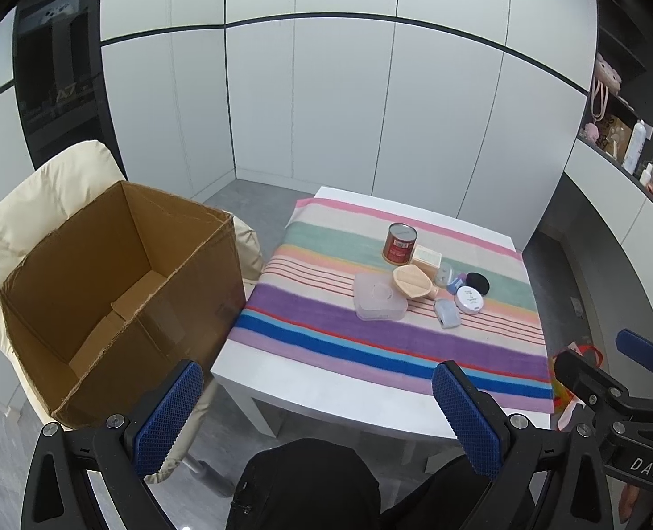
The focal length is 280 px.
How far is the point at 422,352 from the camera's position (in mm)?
381

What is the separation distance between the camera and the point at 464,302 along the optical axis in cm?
43.6

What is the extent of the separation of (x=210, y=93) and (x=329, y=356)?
1.48 metres

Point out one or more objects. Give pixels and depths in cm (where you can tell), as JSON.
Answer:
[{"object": "cream chair", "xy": [20, 206]}, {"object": "empty cardboard box", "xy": [114, 291], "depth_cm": 41.8}]

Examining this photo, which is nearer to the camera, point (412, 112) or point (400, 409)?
point (400, 409)

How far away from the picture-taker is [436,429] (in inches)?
11.60

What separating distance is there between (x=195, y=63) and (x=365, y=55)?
0.82m

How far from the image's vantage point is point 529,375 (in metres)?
0.35

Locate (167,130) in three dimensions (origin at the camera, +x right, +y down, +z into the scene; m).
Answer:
(-0.745, -0.662, 1.034)

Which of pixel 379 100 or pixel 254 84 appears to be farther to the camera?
pixel 254 84

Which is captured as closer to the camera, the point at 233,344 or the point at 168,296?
the point at 168,296

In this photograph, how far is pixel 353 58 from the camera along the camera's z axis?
98.0cm

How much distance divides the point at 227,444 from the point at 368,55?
1.56m

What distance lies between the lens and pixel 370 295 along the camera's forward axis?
0.43 metres

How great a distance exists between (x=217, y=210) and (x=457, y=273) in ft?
1.49

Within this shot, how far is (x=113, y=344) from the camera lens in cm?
17.1

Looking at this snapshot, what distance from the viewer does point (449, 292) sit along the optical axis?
0.47m

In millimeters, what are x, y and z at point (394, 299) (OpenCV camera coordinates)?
(106, 54, 419)
